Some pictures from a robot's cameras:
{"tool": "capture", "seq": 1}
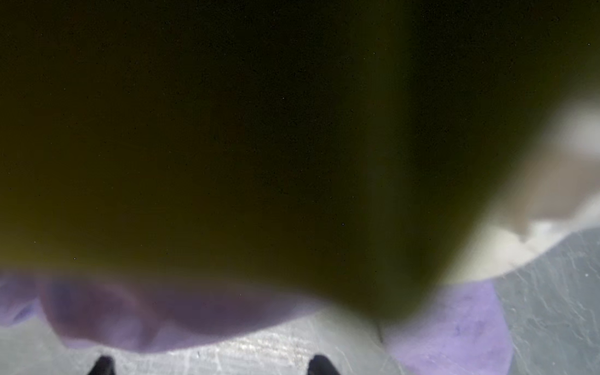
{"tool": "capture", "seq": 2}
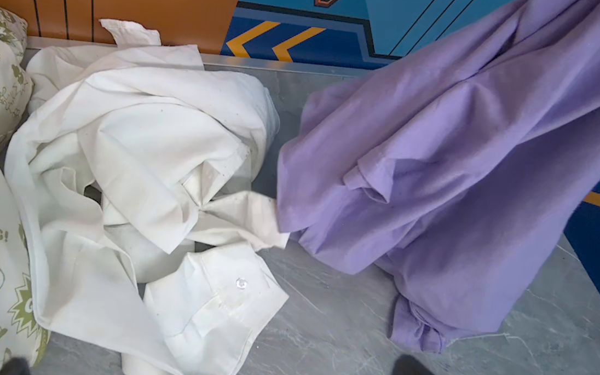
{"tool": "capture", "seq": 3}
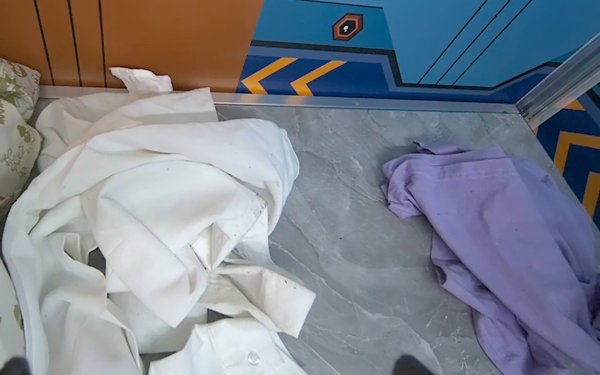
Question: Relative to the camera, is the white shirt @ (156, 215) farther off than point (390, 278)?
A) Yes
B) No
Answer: B

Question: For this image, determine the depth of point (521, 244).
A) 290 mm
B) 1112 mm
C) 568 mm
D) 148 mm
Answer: C

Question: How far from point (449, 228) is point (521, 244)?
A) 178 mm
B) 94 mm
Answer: B

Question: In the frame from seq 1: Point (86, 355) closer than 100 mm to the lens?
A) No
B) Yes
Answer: A

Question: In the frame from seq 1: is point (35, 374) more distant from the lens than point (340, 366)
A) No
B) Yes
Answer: A

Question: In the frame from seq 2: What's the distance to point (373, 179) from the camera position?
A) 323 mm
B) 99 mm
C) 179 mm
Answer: A

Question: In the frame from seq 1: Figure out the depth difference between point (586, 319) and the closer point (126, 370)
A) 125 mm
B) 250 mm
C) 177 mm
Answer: A

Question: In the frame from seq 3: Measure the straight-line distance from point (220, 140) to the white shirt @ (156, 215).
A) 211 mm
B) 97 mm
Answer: B

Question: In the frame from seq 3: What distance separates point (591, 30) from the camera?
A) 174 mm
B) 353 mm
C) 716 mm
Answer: C

